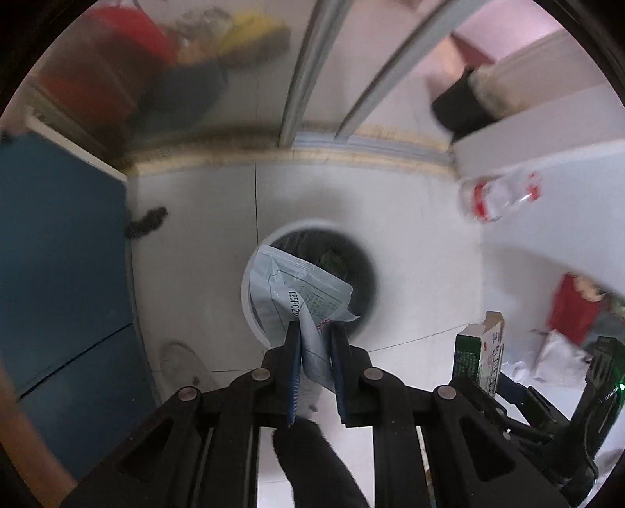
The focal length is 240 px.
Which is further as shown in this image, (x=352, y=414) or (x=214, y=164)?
(x=214, y=164)

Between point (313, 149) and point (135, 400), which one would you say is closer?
point (135, 400)

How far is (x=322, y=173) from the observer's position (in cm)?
72.0

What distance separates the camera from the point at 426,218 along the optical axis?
0.823 meters

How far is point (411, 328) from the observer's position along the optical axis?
0.815 meters

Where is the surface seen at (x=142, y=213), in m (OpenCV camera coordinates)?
(-0.533, -0.155, 0.577)

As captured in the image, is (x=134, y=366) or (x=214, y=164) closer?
(x=134, y=366)

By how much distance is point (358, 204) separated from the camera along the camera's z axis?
0.752 metres

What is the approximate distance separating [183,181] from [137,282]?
0.334 meters

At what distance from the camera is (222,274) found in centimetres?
65.3

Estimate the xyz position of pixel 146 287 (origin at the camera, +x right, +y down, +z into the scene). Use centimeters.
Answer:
(-51.1, 7.1, 58.0)

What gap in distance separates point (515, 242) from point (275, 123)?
3.217ft

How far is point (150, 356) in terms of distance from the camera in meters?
0.543

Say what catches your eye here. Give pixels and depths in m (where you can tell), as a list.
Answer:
- box [479,351]: 0.136 m
- round white-rimmed bin [312,226]
- crumpled pale blue wrapper [297,297]
- blue cabinet [58,254]

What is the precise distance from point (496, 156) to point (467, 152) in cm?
15.7

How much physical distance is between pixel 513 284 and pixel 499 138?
57.9 centimetres

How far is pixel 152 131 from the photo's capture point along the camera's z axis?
0.464 m

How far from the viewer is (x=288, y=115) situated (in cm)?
51.9
